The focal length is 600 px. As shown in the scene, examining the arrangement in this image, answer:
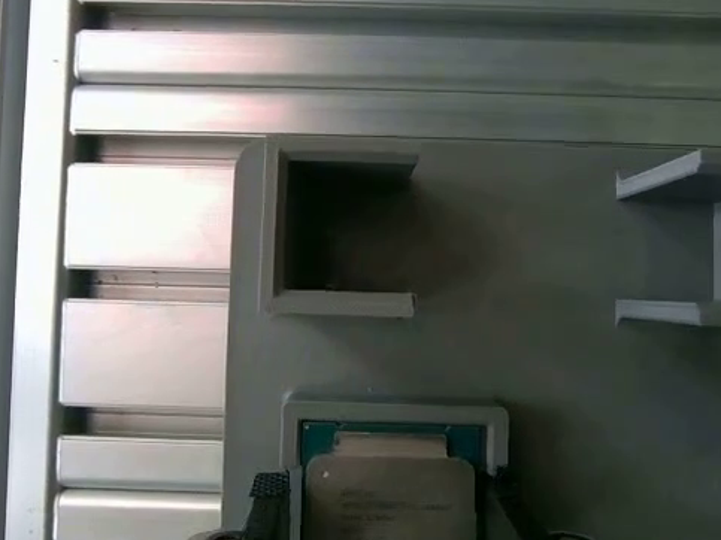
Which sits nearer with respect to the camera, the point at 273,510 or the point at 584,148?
the point at 273,510

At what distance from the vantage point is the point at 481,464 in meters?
0.154

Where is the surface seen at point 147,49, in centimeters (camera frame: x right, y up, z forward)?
(-6.4, 6.6, 17.3)

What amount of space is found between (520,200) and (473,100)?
0.033 m

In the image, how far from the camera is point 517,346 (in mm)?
165

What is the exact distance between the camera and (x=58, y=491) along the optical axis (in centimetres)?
17.1

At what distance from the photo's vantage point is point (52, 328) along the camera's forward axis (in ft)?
0.559

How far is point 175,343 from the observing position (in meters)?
0.171

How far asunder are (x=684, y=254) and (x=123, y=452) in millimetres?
169

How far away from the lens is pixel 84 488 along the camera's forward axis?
0.172 metres

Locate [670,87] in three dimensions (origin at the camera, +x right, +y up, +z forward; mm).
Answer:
(92, 54, 175)

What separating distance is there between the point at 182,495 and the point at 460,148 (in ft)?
0.419

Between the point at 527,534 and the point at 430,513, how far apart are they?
34 mm

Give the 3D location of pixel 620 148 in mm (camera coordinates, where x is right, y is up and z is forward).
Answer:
(74, 35, 169)

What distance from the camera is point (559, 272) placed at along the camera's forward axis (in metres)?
0.166

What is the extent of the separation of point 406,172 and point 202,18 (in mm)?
86

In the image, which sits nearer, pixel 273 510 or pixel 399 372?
pixel 273 510

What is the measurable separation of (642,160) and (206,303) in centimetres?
13.1

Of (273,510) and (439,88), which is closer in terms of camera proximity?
(273,510)

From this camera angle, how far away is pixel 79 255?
171mm

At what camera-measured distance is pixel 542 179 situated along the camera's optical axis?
6.56 inches
